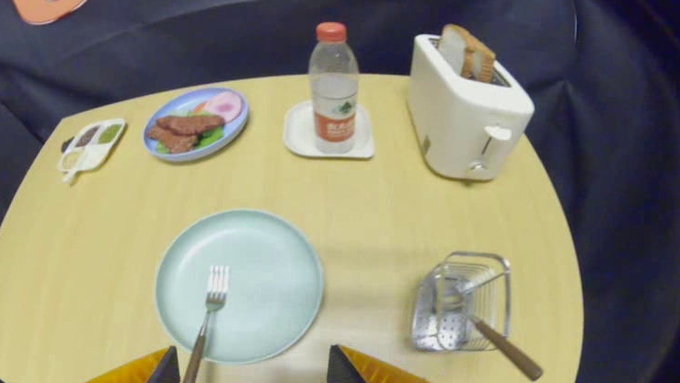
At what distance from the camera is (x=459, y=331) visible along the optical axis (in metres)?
0.278

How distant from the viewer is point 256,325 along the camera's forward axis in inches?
10.83

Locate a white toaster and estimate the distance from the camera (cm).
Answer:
(466,110), 31.5 cm

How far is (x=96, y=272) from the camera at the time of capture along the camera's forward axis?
0.296 m

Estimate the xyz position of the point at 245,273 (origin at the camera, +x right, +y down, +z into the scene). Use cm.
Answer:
(-10.5, 10.7, 31.2)

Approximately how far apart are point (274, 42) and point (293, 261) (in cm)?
58.8

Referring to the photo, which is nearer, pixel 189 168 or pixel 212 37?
pixel 189 168

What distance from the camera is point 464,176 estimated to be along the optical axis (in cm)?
41.3

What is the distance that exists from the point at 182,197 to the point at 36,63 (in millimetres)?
763

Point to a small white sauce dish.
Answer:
(90, 145)

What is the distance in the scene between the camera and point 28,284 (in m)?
0.256

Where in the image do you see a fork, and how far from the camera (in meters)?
(202, 335), 0.243 meters

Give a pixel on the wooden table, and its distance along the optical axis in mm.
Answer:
(90, 276), 290 mm

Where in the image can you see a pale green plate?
(265, 258)

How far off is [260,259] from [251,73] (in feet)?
1.889

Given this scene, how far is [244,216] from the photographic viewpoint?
34.6 cm

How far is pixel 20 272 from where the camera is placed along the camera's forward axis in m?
0.265

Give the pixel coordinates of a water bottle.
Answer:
[334,87]

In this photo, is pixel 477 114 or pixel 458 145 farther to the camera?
pixel 458 145

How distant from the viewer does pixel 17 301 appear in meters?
0.230

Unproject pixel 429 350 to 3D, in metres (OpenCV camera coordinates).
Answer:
(0.109, 0.183, 0.263)

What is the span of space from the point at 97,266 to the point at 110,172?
0.215 m

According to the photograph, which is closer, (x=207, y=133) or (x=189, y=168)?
(x=189, y=168)
